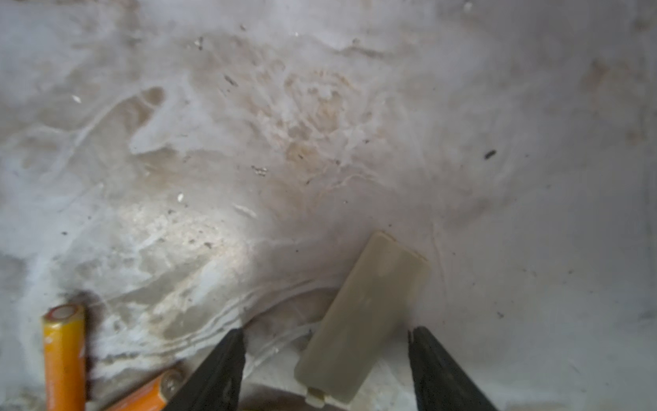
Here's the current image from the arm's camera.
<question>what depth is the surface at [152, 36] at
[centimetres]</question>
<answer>About 7.5 centimetres.</answer>
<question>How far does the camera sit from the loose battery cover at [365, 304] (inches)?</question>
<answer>Around 3.8 inches.</answer>
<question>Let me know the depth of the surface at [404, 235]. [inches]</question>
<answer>3.6 inches.</answer>
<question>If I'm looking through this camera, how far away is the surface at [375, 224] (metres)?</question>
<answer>Around 0.090 metres.</answer>
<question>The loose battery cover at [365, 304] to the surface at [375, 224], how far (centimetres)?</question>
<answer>Around 2.8 centimetres, point to point.</answer>
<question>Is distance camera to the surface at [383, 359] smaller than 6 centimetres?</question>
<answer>Nope.</answer>
